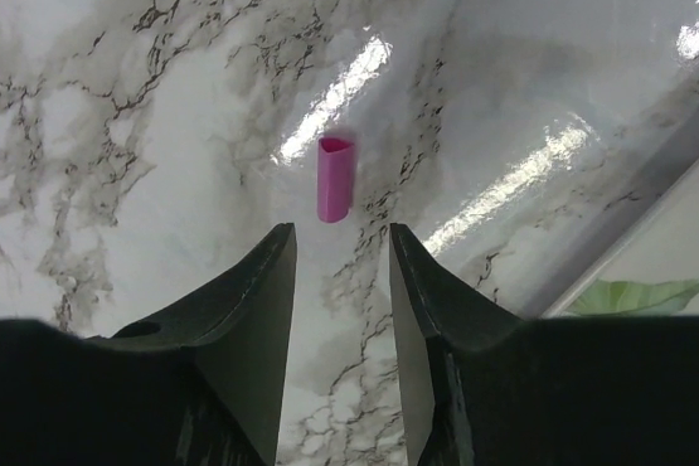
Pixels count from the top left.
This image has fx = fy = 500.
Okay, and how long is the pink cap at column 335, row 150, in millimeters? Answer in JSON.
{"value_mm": 33}
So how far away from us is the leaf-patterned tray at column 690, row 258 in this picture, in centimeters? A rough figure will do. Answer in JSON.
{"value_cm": 16}
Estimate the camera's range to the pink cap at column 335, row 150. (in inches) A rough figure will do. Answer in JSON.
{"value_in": 7}
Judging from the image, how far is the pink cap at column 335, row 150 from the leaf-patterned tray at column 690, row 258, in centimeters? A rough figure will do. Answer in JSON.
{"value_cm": 12}
